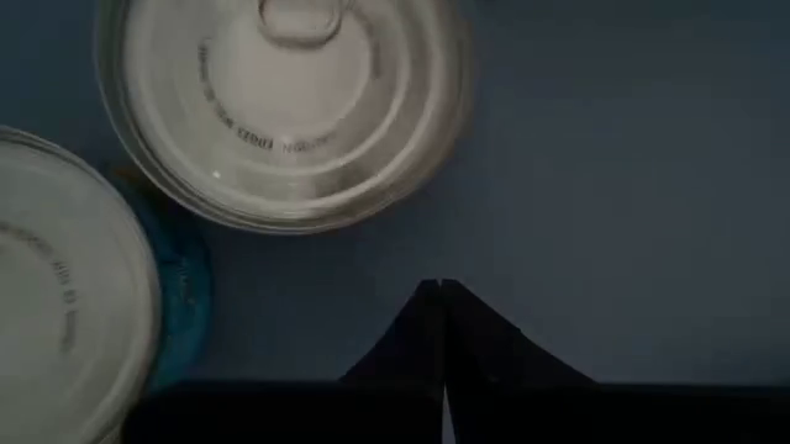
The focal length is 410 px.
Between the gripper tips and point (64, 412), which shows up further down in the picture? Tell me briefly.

Point (64, 412) is further down in the picture.

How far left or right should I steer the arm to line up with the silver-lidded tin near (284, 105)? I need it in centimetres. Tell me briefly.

It comes to 4 cm left.

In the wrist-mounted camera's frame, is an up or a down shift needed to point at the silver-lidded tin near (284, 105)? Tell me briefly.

Shift up.

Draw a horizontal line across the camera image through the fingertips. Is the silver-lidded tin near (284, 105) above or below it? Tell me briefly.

In the camera image, the silver-lidded tin near (284, 105) is above the fingertips.

